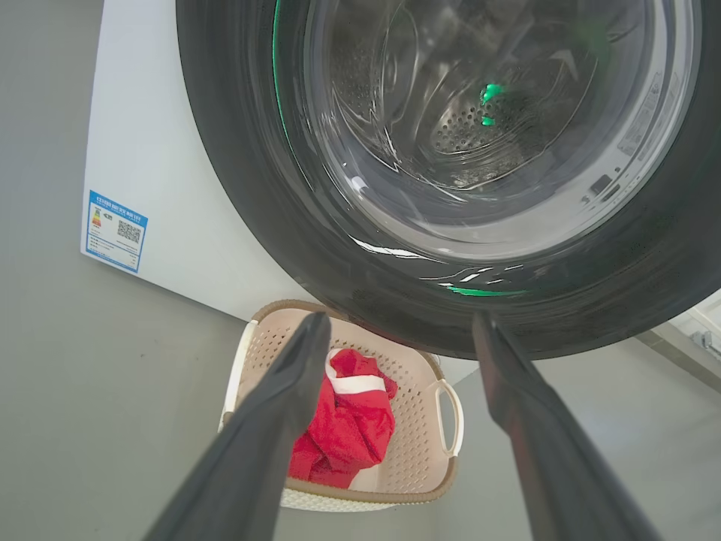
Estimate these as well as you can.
What distance separates the blue label at pixel (114, 231) from the camera?
I'd estimate 18.7 inches.

Camera distance of the surface at (455, 224)?
The camera is 16.2 inches from the surface at (455, 224).

Tell me the distance from the viewpoint to the surface at (510, 25).
Its depth is about 11.7 inches.

Check whether the surface at (394, 512) lies at a greater depth than the surface at (636, 215).
yes

